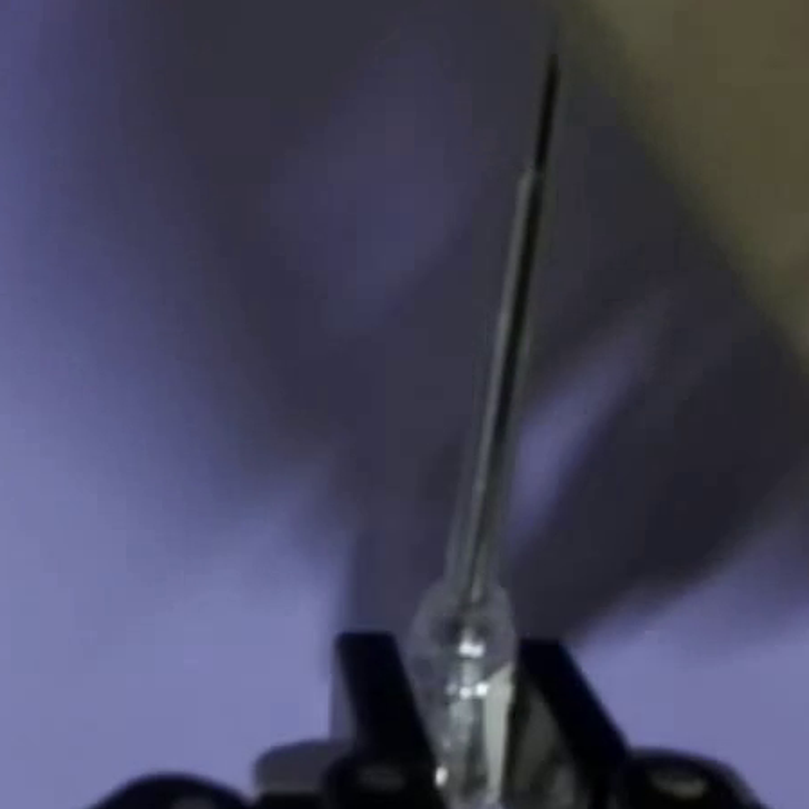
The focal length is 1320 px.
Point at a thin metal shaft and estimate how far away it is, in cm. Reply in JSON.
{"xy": [472, 552], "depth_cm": 17.0}
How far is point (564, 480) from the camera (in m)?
0.168
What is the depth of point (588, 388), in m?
0.162
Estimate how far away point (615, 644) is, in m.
0.177
